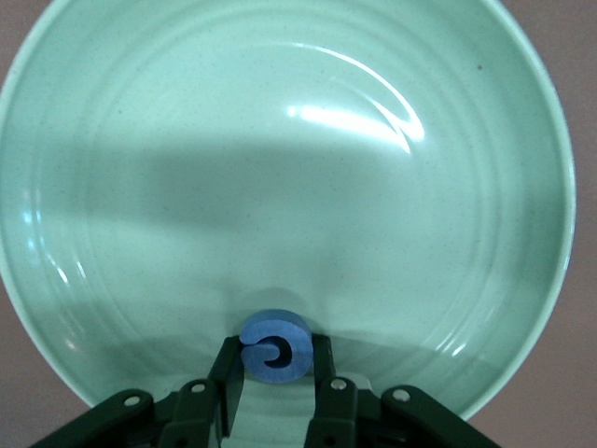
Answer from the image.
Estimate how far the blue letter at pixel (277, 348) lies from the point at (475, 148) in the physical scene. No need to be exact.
Around 11 cm, point to point.
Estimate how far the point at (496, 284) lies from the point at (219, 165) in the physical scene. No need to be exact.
Around 11 cm, point to point.
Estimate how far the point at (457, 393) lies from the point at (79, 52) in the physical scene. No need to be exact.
Around 18 cm, point to point.
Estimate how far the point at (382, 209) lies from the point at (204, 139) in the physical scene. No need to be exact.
Around 7 cm, point to point.
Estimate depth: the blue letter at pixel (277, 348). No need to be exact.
About 15 cm from the camera.
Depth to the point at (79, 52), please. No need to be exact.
The camera is 12 cm from the point at (79, 52).
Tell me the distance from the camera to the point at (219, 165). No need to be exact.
Roughly 14 cm from the viewpoint.
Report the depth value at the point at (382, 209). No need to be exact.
The camera is 14 cm from the point at (382, 209).
